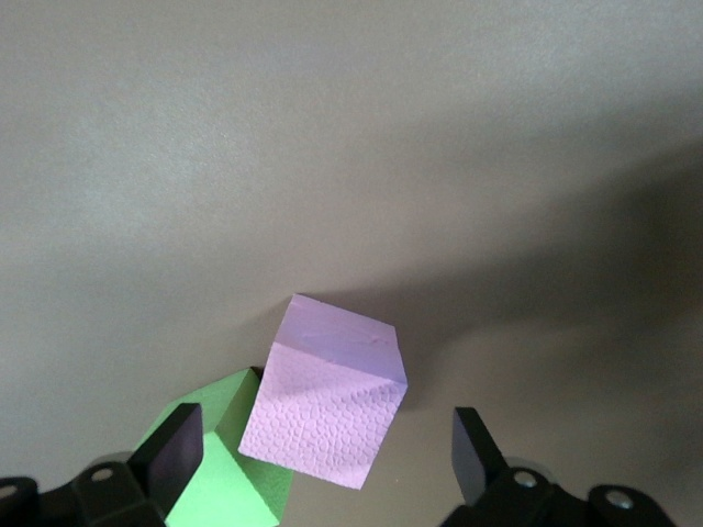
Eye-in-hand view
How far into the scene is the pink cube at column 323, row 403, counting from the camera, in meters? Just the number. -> 0.181
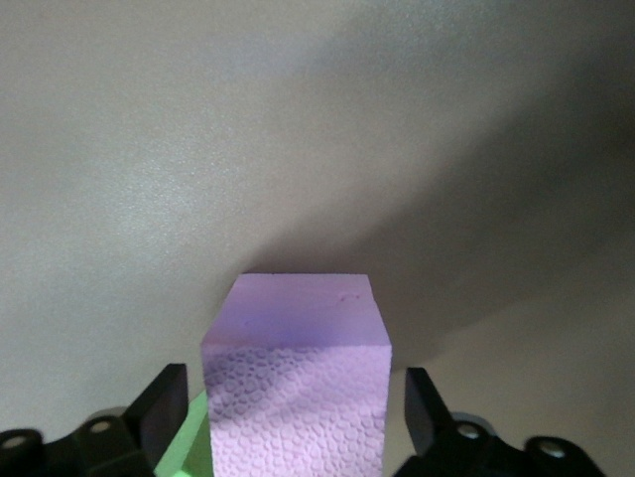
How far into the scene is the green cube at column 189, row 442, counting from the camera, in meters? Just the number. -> 0.156
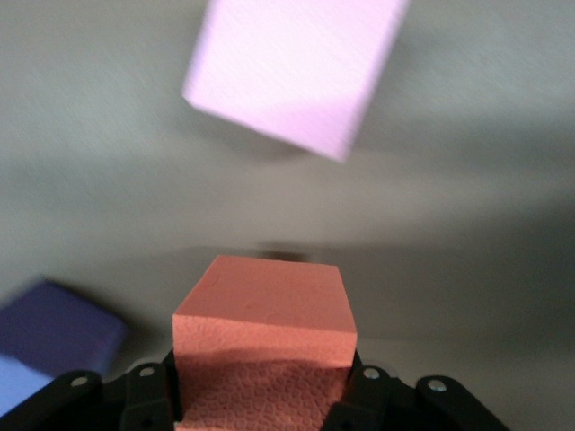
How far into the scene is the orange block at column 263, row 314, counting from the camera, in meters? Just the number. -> 0.121
